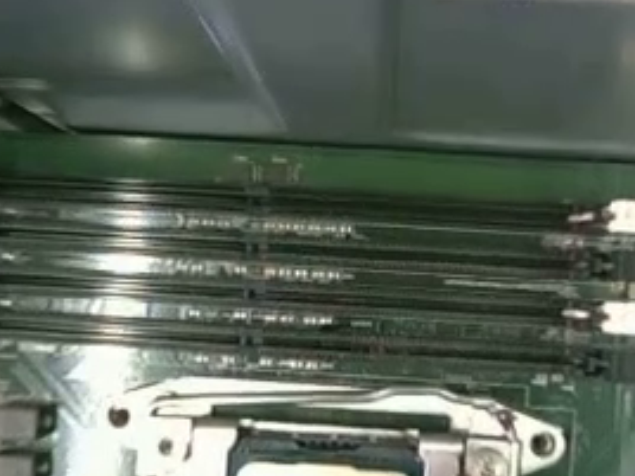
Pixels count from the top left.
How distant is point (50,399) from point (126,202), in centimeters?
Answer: roughly 4.8 centimeters
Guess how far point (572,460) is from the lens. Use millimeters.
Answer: Maybe 205 millimeters.
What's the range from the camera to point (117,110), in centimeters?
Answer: Roughly 20.7 centimeters from the viewpoint.
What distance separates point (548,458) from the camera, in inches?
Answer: Its depth is about 8.0 inches.
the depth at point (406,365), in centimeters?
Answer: The depth is 20.6 centimeters.
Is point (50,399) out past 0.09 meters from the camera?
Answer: yes
